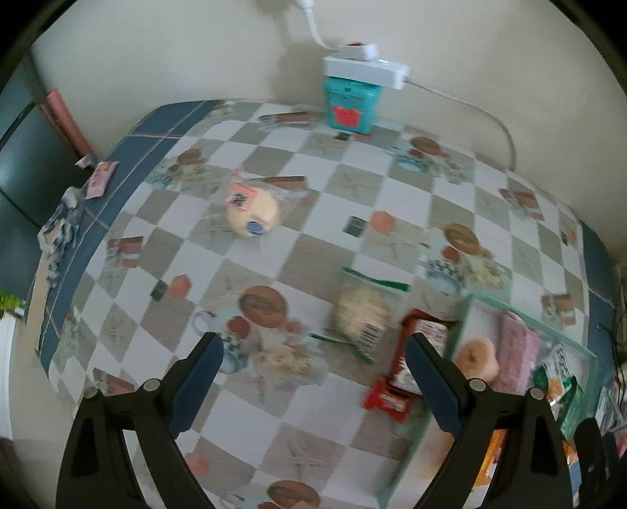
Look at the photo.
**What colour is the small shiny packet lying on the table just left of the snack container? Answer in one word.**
Red

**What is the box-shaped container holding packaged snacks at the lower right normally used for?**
It is used to hold and organise small items.

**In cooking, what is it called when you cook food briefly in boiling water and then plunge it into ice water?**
Blanching

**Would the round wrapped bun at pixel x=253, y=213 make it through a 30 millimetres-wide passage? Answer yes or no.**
No.

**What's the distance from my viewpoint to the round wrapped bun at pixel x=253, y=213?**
234 millimetres.

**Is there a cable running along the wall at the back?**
Yes, a thin one

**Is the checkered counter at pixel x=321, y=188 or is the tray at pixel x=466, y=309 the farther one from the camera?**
The checkered counter.

